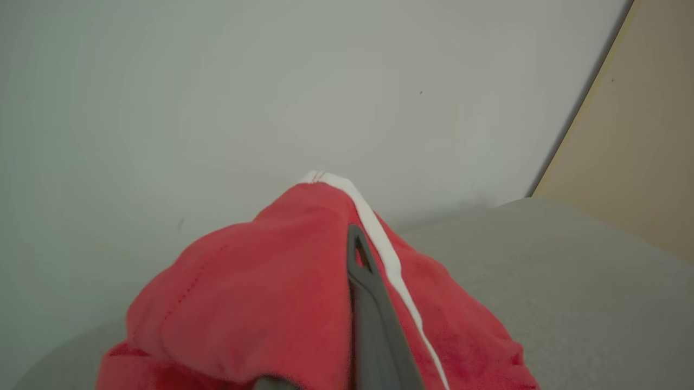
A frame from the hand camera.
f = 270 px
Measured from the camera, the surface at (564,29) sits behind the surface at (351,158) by 10.5 cm.
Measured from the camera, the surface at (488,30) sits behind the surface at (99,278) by 10.6 cm.
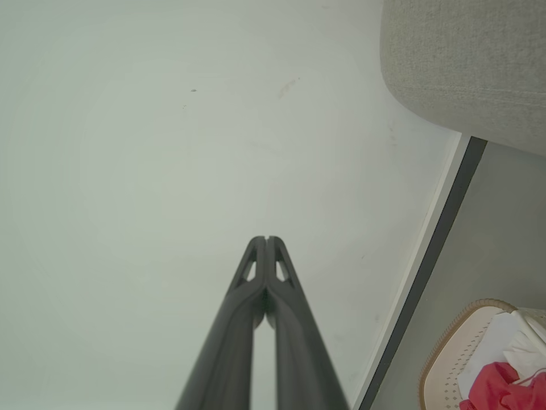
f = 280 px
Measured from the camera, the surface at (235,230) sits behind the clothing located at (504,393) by 26.6 cm.
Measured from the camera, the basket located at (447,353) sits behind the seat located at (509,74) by 25.6 cm.
